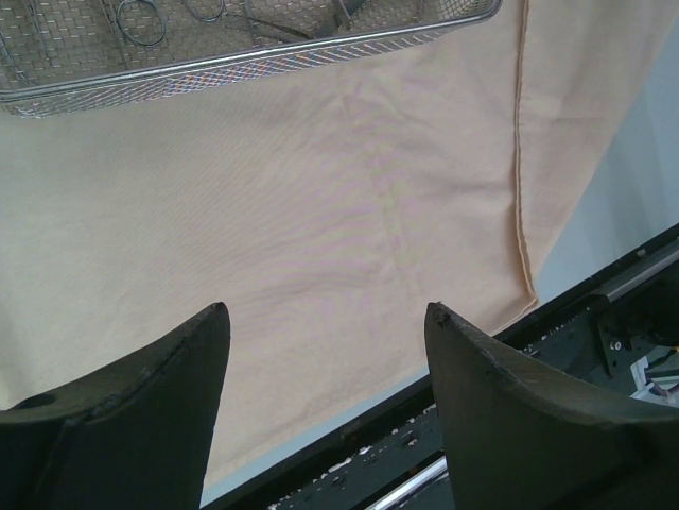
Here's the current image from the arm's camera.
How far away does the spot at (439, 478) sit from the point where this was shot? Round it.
~16 inches
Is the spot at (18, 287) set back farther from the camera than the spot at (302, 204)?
No
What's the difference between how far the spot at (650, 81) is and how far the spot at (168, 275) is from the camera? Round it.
~8 inches
